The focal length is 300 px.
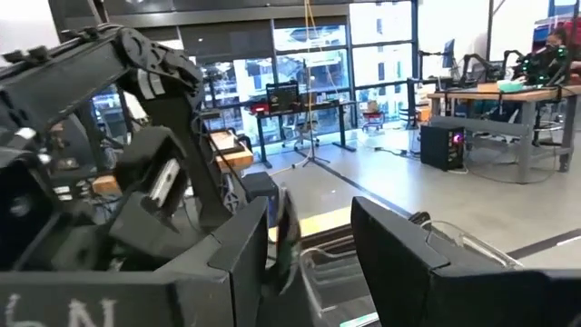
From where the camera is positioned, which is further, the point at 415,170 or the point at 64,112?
the point at 415,170

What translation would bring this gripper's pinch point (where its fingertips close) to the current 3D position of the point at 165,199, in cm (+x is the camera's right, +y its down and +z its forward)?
(-8.6, 0.6, 7.3)

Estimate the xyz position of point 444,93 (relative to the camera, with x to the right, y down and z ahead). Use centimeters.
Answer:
(178.7, -76.9, 335.5)

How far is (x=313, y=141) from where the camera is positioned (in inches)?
174.92

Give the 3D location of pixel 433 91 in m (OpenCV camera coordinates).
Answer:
(1.856, -0.882, 3.750)

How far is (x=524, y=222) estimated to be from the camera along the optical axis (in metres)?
2.083

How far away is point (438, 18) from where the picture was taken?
13.354 feet

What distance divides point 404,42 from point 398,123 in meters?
1.362

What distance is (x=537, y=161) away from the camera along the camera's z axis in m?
2.945

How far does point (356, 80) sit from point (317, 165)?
5.877 ft

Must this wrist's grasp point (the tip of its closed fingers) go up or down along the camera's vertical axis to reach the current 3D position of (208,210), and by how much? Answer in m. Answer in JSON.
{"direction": "down", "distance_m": 0.062}

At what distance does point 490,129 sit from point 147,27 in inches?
168.42

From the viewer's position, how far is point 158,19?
12.901 ft

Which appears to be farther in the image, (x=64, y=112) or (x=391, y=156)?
(x=391, y=156)

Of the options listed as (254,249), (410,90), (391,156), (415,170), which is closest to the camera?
(254,249)

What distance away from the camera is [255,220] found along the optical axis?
0.271 ft

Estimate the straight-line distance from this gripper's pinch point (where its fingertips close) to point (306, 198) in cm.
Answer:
289.4

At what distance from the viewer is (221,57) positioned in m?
4.224

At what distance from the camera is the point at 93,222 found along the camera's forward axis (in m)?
0.153

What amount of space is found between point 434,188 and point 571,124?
1.418m

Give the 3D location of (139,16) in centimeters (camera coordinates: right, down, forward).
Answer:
(-197.1, -189.5, 386.1)

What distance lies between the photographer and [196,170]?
0.433 m

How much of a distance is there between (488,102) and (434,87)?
0.817m

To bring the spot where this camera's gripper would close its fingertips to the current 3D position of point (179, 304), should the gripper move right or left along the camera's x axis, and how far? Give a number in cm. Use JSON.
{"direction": "left", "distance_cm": 2.4}

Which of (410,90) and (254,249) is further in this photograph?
(410,90)

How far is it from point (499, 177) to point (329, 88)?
2.694 metres

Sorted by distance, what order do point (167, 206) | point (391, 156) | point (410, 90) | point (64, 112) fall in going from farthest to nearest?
point (410, 90), point (391, 156), point (64, 112), point (167, 206)
